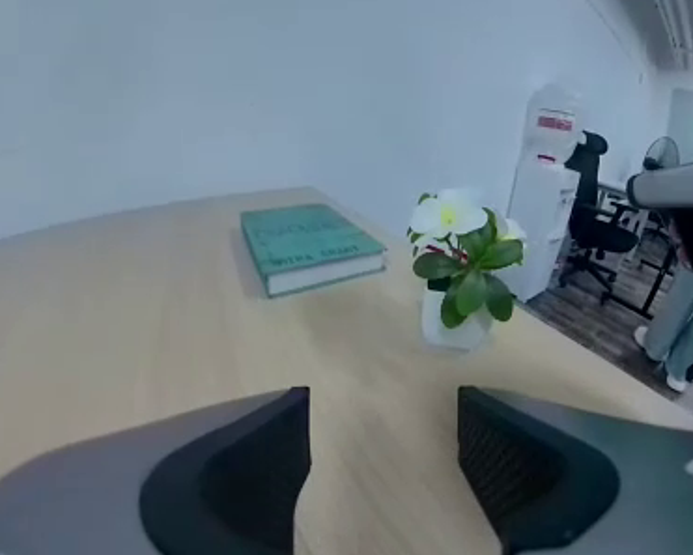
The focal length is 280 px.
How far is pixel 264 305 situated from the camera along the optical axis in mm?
316

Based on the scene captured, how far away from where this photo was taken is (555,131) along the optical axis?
1105mm

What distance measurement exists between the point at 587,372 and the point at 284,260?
35.1cm

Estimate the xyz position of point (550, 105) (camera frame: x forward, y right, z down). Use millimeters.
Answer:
(1077, 1031, -885)

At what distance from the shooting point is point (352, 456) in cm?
17.1

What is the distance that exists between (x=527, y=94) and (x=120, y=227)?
5.841 feet

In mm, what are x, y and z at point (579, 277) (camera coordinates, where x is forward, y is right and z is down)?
(1738, 1775, 23)

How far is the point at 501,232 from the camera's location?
7.59 inches

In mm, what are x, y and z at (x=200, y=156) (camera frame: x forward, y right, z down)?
(700, -405, -326)

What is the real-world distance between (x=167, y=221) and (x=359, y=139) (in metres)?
0.64

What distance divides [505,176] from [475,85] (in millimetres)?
550

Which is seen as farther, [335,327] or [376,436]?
[335,327]

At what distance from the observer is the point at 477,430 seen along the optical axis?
0.248ft

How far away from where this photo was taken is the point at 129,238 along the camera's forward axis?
1.592 feet

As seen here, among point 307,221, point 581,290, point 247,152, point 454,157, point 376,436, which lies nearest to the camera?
point 376,436

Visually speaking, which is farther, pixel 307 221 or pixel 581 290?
pixel 581 290

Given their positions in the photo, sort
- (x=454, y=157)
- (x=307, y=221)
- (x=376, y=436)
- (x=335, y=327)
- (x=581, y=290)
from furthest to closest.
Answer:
(x=581, y=290), (x=454, y=157), (x=307, y=221), (x=335, y=327), (x=376, y=436)

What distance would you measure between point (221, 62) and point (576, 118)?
62.33 inches

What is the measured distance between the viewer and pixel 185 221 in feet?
1.85

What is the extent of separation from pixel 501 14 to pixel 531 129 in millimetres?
620

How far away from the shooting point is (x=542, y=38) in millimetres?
992

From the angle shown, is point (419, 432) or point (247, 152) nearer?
point (419, 432)

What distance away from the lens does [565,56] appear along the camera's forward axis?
1.13m
